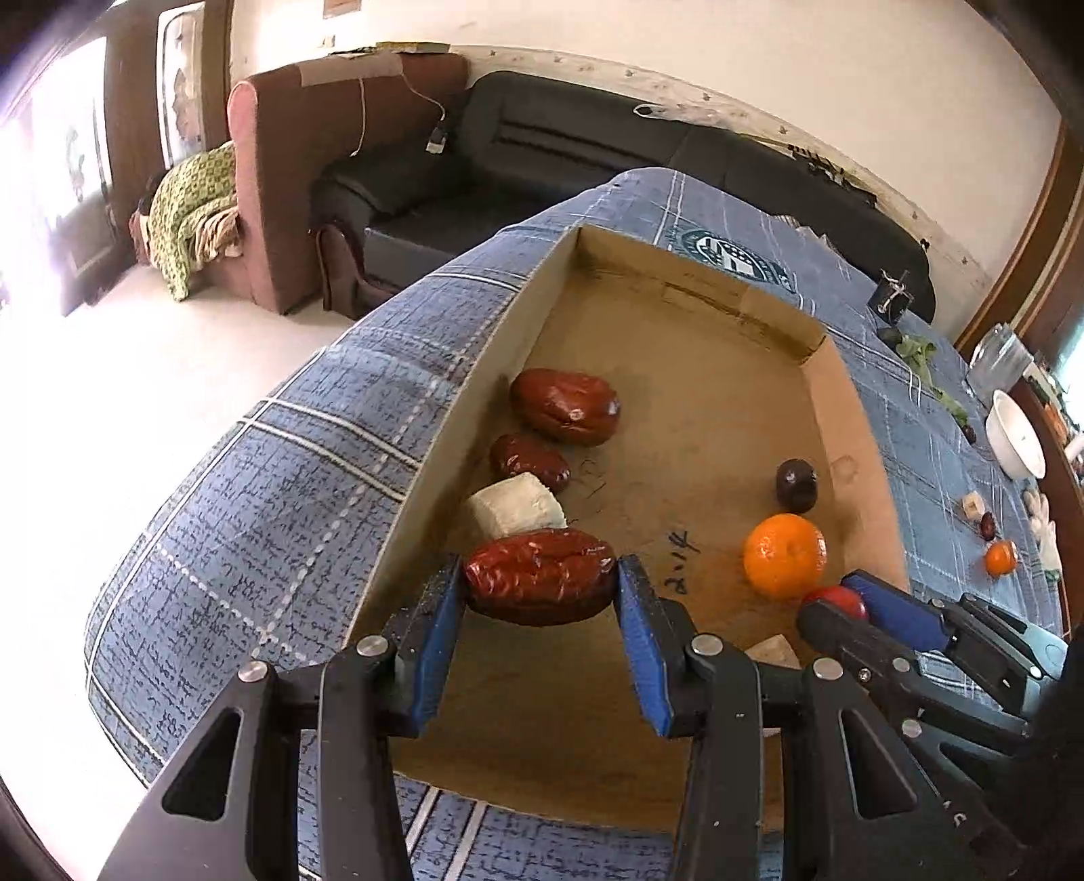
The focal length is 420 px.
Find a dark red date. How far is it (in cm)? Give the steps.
Pixel: (543, 576)
Opposite edges: (470, 585), (613, 570)
Size in pixels = √((613 - 470)² + (585 - 570)²) = 144 px
True size ≈ 3.9 cm
Depth = focal length × true size / size in pixels = 420 × 3.9 / 144 = 11.4 cm
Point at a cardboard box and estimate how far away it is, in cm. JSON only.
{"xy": [732, 383], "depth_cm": 23.2}
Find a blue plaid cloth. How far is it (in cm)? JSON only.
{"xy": [257, 558], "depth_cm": 12.0}
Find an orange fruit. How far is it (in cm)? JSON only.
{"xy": [784, 555], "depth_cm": 13.4}
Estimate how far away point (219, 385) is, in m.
1.062
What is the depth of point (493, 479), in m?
0.157
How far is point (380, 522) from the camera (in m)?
0.143
